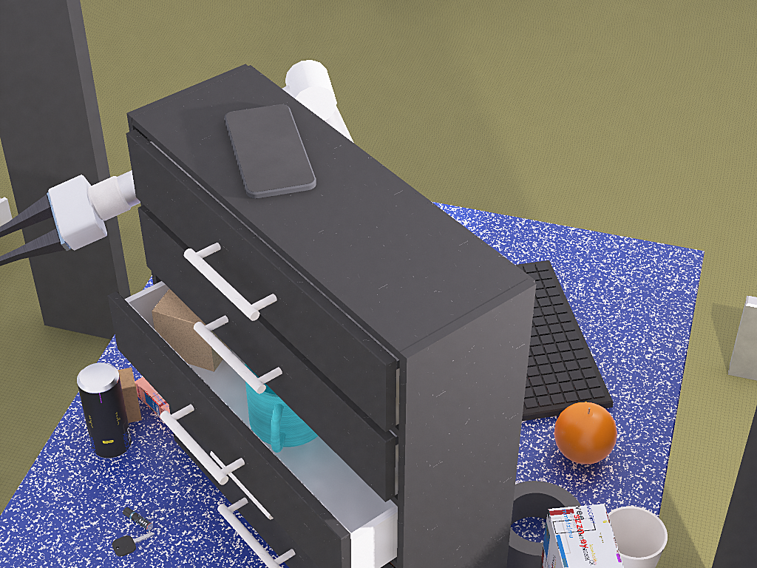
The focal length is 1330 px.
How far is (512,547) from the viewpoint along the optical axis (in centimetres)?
159.0

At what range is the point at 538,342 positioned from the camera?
6.209ft

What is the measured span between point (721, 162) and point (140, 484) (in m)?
2.368

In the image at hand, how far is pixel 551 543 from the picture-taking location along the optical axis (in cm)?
147.7

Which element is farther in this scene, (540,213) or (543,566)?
(540,213)

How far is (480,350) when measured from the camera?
123.0 cm

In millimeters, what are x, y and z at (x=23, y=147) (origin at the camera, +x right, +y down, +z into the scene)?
(-748, -287, 2799)

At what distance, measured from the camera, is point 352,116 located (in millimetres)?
3810

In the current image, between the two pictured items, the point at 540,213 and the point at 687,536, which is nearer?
the point at 687,536

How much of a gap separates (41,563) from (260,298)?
53.6 cm

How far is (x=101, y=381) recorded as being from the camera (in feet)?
5.497

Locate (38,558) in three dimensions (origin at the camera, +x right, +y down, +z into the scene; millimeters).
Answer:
(-420, 338, 1638)

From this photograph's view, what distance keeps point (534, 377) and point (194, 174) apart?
26.49 inches

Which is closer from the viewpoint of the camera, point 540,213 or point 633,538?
point 633,538

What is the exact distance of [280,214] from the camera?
51.47 inches

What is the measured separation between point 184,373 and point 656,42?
2.982 m

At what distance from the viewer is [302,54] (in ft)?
13.299
